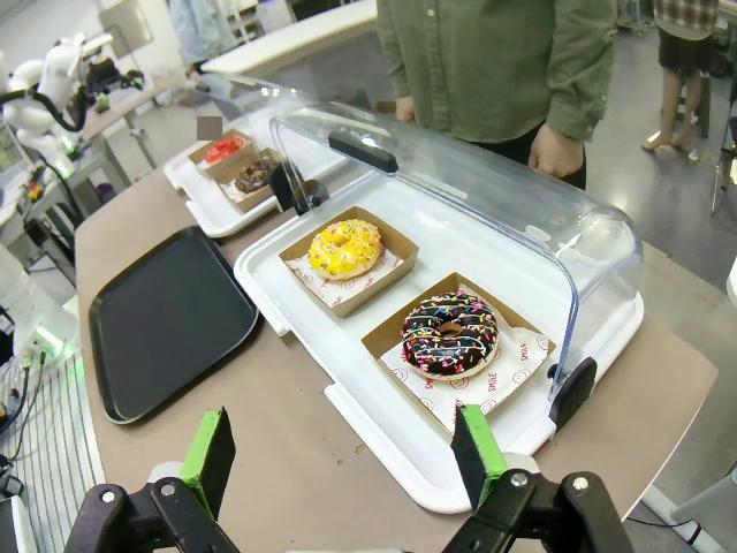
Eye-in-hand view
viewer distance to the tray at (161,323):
56 centimeters
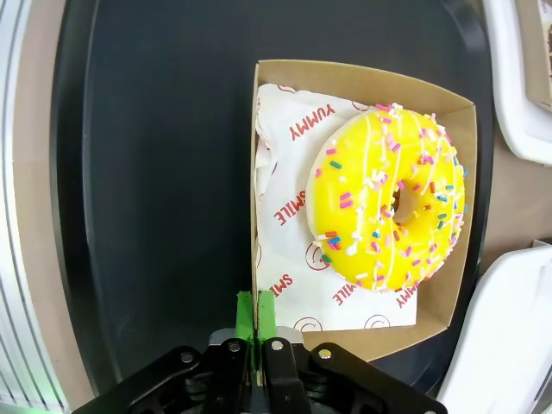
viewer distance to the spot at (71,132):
12 centimeters
